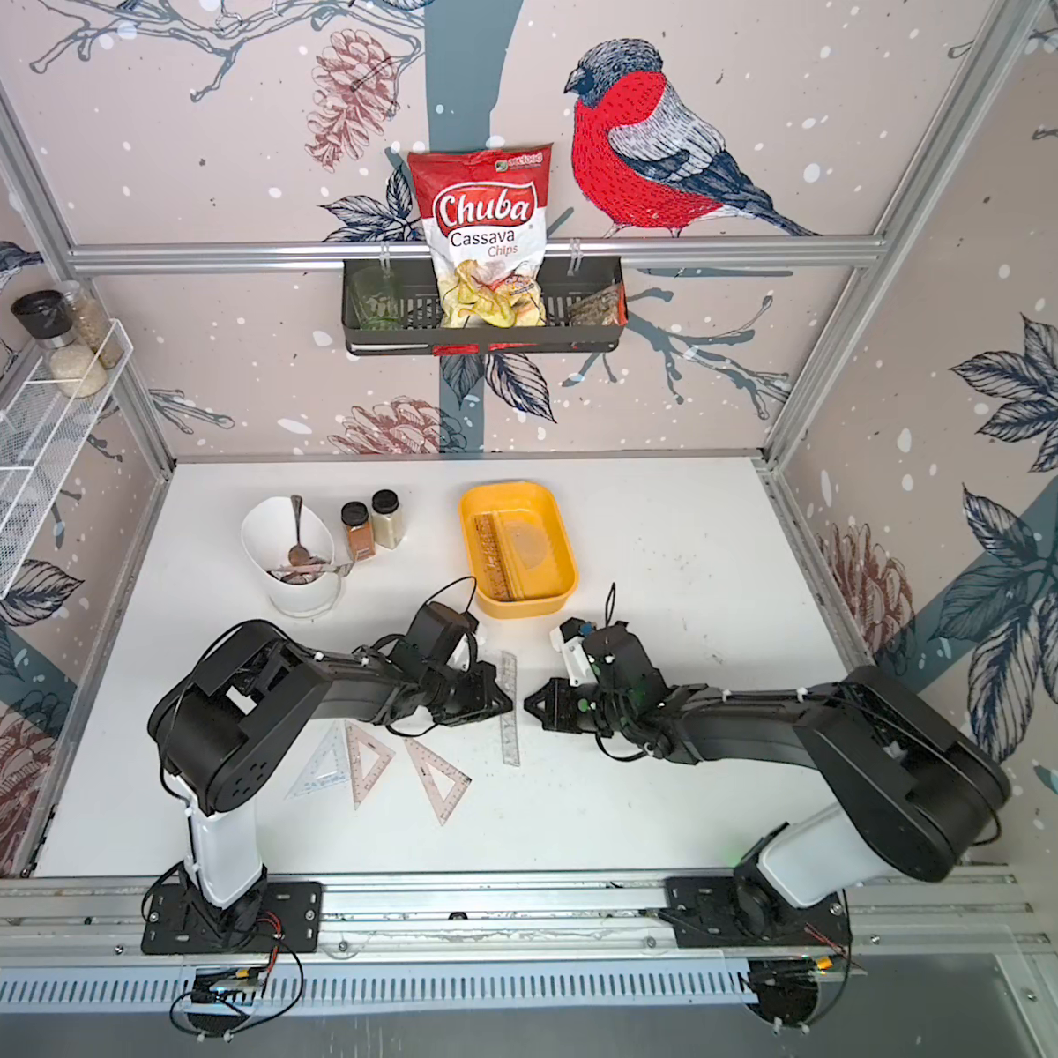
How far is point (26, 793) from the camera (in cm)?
87.0
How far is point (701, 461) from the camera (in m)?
1.24
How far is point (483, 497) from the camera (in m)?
1.09
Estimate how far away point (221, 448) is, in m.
1.26
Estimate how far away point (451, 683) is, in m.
0.81
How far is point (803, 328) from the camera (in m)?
1.10
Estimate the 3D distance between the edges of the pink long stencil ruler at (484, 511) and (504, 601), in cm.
17.5
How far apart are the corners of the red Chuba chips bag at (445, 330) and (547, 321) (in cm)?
14.3
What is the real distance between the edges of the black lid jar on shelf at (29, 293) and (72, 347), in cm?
8.4
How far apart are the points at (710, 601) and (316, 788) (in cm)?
67.0
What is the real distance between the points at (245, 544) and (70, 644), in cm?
35.2
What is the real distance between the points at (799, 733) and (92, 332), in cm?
92.9
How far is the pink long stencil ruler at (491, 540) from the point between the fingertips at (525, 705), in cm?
29.4
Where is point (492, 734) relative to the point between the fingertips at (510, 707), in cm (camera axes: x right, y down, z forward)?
-2.6, 3.4, -1.3
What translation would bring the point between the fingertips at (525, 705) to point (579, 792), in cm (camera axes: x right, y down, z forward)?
6.2, 9.5, -6.2
